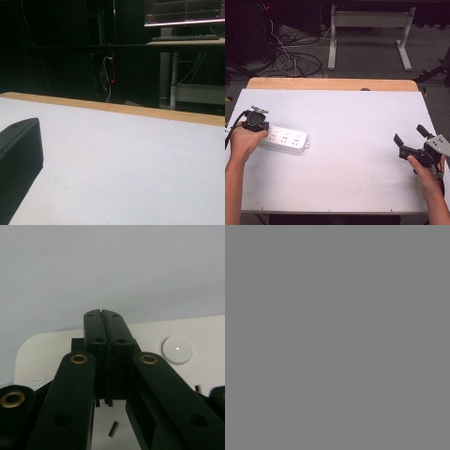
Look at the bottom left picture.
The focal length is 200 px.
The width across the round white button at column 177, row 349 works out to 1.6 cm.
